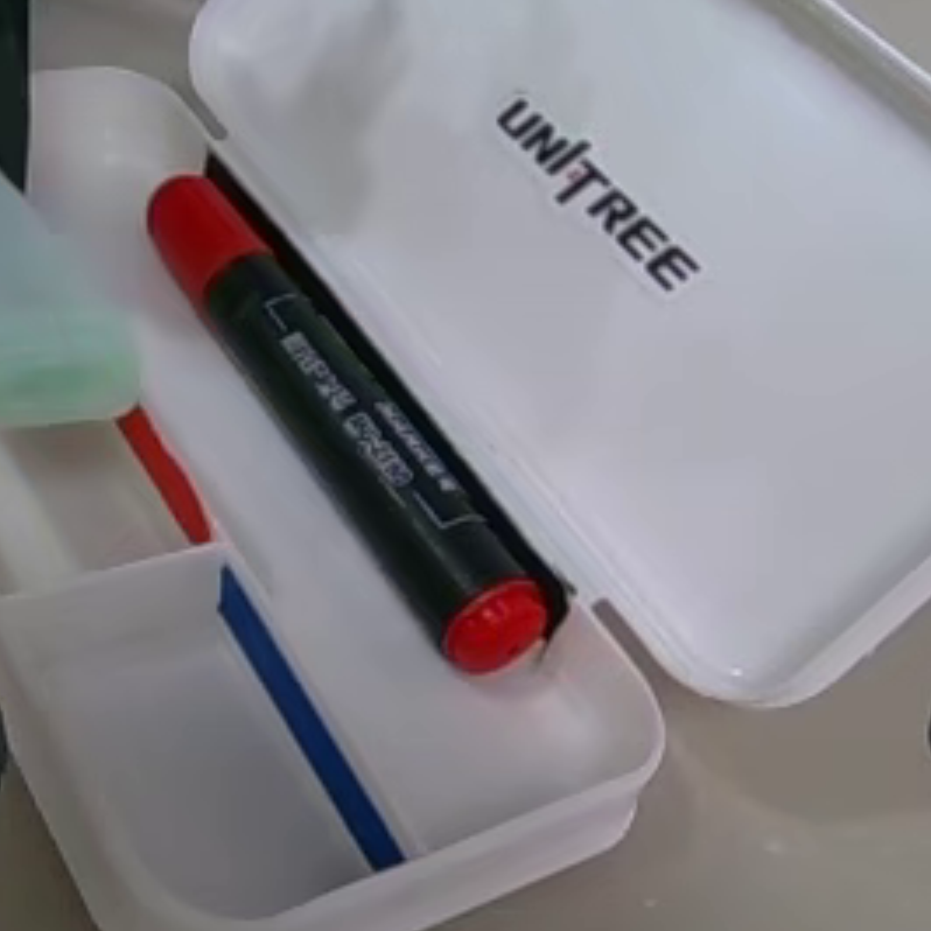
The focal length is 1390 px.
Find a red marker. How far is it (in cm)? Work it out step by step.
Pixel: (365, 449)
Opposite edges: (302, 450), (384, 391)
Apparent size = √((384 - 302)² + (450 - 391)²) = 101 px
Actual size ≈ 1.8 cm
Distance from the camera = focal length · actual size / apparent size = 1390 · 1.8 / 101 = 24.8 cm
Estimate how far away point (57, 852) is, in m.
0.193
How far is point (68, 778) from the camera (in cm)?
18.8
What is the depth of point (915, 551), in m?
0.208
